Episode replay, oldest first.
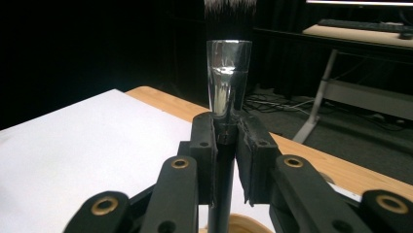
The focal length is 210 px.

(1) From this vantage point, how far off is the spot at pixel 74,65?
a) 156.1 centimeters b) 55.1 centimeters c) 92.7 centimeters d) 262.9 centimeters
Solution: c) 92.7 centimeters
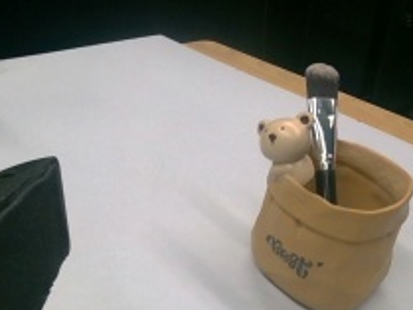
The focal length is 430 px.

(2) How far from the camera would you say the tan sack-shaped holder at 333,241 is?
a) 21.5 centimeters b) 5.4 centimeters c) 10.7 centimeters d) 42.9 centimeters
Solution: a) 21.5 centimeters
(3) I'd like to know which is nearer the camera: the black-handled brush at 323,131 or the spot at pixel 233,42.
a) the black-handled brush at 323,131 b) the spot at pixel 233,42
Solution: a) the black-handled brush at 323,131
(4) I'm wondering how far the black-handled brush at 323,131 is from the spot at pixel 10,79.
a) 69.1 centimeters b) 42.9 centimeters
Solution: b) 42.9 centimeters
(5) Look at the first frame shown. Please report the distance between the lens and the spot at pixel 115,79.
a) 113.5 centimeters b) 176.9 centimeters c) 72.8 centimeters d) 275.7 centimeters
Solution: a) 113.5 centimeters
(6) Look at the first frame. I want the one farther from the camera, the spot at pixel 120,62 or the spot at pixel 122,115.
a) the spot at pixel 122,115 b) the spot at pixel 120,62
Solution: b) the spot at pixel 120,62
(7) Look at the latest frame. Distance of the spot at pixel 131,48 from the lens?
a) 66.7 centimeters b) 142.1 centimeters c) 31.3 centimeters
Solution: a) 66.7 centimeters
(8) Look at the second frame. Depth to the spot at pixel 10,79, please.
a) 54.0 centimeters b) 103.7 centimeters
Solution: a) 54.0 centimeters
